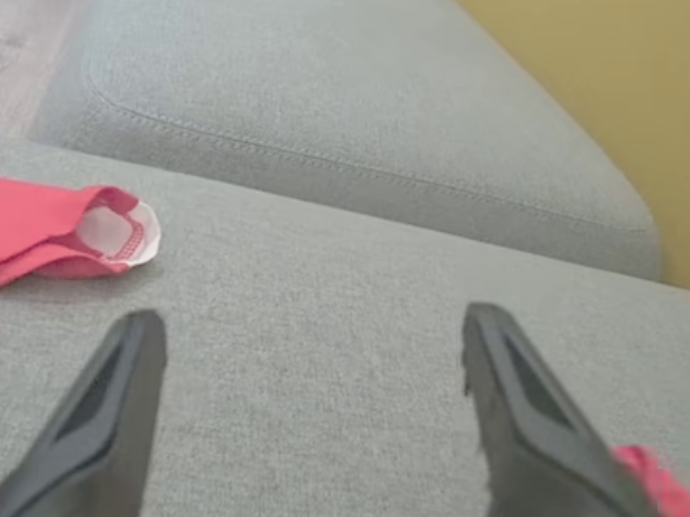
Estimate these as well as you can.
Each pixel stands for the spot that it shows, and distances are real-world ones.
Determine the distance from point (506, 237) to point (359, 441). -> around 41.0 cm
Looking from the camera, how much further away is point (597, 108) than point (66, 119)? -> around 36.1 cm
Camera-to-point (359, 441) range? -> around 26.5 cm
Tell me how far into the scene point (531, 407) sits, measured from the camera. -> around 8.6 cm
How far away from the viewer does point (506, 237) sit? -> around 64.5 cm
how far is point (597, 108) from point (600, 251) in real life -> around 32.1 cm
